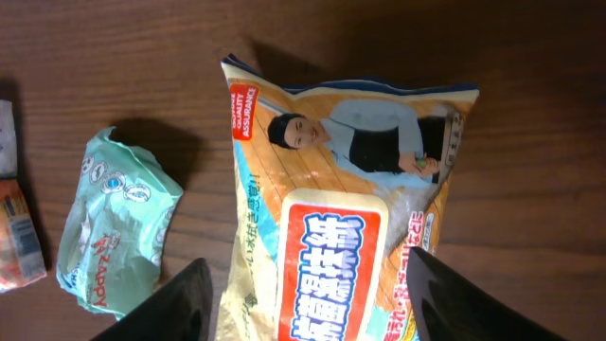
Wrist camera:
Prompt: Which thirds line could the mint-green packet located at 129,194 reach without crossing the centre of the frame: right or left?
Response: left

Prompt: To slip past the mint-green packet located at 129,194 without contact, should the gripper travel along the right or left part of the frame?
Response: right

